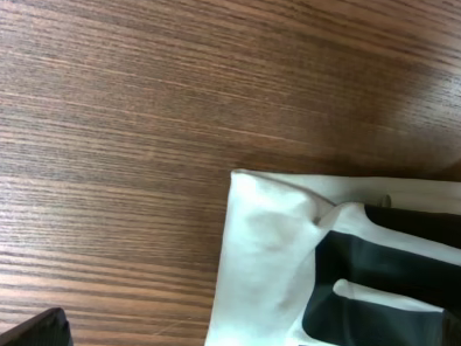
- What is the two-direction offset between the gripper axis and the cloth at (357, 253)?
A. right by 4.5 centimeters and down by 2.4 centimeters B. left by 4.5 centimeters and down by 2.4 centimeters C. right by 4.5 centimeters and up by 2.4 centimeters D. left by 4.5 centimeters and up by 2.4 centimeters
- A. right by 4.5 centimeters and down by 2.4 centimeters
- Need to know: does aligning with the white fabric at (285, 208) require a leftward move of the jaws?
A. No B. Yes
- A. No
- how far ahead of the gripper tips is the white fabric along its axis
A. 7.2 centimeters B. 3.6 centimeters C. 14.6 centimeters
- A. 7.2 centimeters
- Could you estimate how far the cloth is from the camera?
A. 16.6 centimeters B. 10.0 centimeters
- A. 16.6 centimeters
